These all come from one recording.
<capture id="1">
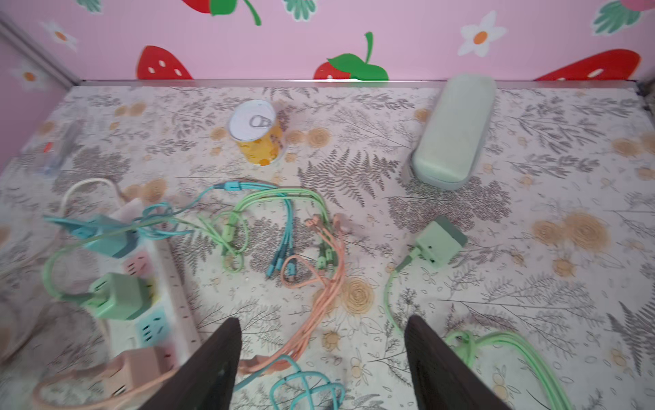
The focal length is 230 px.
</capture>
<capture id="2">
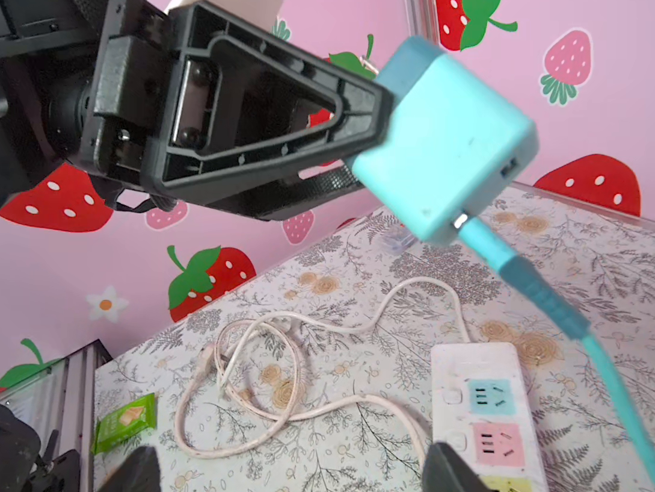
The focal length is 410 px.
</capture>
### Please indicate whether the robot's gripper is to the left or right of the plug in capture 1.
left

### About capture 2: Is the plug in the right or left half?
right

